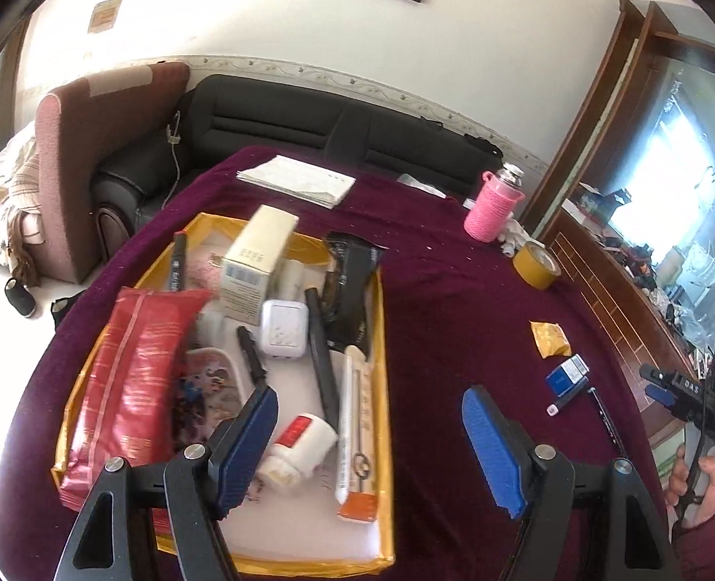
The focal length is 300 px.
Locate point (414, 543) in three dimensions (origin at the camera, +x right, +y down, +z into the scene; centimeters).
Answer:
(4.1, 18.8, 16.3)

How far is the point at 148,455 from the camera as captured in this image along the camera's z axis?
10.9 cm

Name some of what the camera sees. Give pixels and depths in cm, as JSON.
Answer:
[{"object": "white plug adapter", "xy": [283, 328], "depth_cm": 24.1}, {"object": "pink-sleeved flask", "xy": [494, 204], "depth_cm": 56.0}, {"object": "cream carton", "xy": [255, 260], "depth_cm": 23.2}, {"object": "shallow yellow cardboard tray", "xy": [384, 422], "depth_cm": 19.8}, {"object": "red label", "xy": [293, 431], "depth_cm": 18.1}, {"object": "red foil snack bag", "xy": [130, 388], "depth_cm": 13.1}]

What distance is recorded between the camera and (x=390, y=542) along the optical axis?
0.438 feet

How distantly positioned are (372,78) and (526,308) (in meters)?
1.479

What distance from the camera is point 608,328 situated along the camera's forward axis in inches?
33.96

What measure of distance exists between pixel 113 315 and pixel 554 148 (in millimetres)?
2219

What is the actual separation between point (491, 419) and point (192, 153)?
1.556 m

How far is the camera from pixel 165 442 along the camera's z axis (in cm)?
12.4

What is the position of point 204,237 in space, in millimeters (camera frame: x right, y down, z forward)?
(-175, -62, 309)

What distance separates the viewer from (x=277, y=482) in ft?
0.513

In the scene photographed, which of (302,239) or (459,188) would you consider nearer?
(302,239)

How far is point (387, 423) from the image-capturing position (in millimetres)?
198

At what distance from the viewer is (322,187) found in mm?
538

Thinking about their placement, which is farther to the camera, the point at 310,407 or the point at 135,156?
the point at 135,156

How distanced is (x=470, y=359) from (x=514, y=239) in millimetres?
431

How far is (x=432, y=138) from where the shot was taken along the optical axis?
55.07 inches
